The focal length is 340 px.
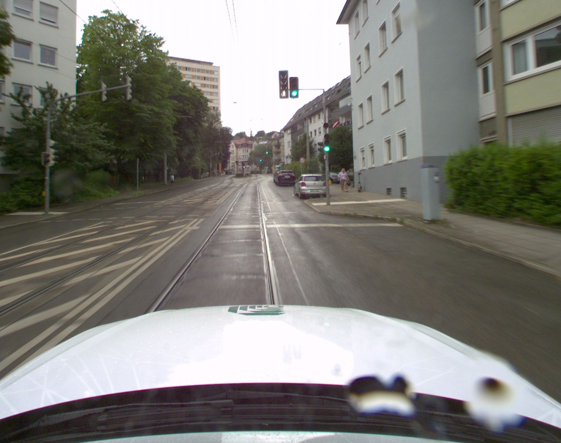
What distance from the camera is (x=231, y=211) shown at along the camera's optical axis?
49.6 ft

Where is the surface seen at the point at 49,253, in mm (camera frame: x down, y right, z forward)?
(726, -5326, 7532)

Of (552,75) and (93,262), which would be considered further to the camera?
(552,75)

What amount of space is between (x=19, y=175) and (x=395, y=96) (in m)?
20.9

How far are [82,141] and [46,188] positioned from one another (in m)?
5.57

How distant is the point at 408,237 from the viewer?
8839 millimetres

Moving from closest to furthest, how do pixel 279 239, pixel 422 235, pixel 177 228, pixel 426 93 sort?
pixel 279 239
pixel 422 235
pixel 177 228
pixel 426 93

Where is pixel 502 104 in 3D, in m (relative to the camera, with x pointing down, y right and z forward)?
(-4.28, 8.05, 12.77)

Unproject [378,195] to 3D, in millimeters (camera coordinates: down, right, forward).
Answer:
(-1565, 5529, 20058)

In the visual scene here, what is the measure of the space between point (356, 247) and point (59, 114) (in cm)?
1891

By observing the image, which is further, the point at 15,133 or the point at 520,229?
the point at 15,133

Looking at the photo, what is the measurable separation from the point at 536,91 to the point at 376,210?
6.51m

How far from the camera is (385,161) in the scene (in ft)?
63.9

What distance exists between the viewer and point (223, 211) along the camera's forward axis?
49.2 ft

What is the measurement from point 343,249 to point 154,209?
40.2ft

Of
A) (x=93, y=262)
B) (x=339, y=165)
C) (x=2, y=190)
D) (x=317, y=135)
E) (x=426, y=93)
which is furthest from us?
(x=317, y=135)

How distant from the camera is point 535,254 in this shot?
6699 millimetres

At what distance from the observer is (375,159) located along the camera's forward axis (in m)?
20.9

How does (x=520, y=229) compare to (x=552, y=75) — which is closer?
(x=520, y=229)

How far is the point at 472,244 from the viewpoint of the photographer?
777cm

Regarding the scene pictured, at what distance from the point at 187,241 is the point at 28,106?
60.5 ft

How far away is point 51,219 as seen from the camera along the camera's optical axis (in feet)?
48.9

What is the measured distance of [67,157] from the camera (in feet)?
68.4
